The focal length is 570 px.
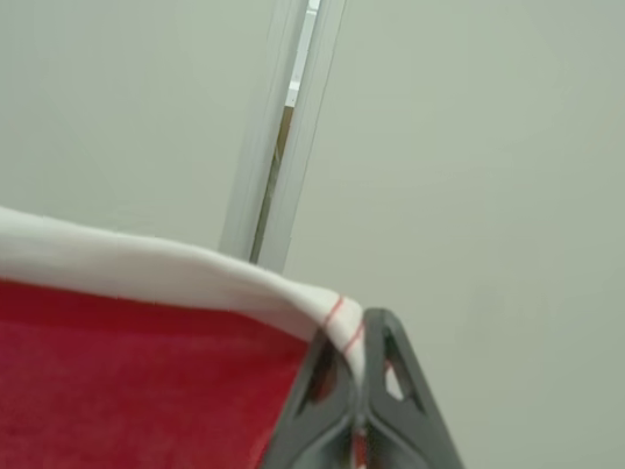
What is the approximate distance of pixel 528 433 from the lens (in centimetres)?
65.5

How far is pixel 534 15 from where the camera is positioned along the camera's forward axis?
0.743 meters

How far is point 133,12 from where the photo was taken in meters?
0.831

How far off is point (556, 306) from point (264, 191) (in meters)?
0.392

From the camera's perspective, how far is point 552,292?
2.216 ft

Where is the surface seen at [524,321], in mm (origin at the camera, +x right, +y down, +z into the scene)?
(255, 105, 673)

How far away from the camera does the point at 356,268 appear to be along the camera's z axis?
0.718 meters

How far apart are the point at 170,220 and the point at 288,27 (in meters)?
0.301

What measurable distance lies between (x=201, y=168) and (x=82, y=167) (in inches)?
6.57

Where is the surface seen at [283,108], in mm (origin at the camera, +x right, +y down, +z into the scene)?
(-36, -164, 783)

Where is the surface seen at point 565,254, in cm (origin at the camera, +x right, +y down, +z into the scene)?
(30.6, 2.5, 68.2)

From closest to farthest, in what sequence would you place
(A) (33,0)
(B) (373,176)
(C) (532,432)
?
(C) (532,432)
(B) (373,176)
(A) (33,0)

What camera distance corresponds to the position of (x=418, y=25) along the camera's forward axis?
76.5 cm

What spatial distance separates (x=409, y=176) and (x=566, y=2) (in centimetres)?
29.9

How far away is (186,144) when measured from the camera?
786mm

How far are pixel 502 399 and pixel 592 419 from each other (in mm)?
106

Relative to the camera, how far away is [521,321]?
674 millimetres

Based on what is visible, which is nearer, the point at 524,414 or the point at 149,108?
the point at 524,414

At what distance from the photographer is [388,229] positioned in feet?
2.366

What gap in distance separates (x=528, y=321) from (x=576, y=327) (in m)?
0.055

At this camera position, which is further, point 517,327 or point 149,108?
point 149,108

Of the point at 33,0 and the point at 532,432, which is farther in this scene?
the point at 33,0

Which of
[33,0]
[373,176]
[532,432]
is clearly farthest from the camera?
[33,0]
